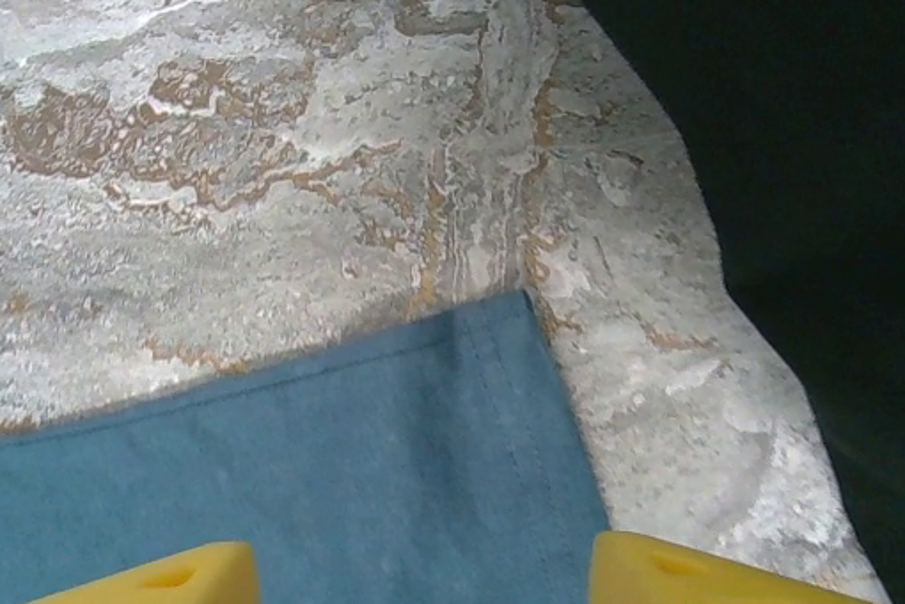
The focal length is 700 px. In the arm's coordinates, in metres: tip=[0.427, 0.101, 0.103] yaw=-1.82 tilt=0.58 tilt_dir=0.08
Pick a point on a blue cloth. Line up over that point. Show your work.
Blue cloth: at (403, 471)
Going straight down, the gripper lands at: (492, 480)
Gap right in the picture ≈ -0.023 m
Gap up in the picture ≈ 0.002 m
Picture right, in the arm's axes = (cos(yaw), sin(yaw)) = (cos(-1.82), sin(-1.82)) = (-0.247, -0.969)
Picture up, in the arm's axes = (-sin(yaw), cos(yaw)) = (0.969, -0.247)
Move = gap right * picture right + gap up * picture up = -0.023 * (-0.247, -0.969) + 0.002 * (0.969, -0.247) = (0.008, 0.022) m
New position = tip + move = (0.427, 0.101) + (0.008, 0.022) = (0.435, 0.123) m
Distance to move = sqrt(0.008^2 + 0.022^2) = 0.023 m
Already lined up (within 0.02 m)? 0.023 >= 0.02, so no
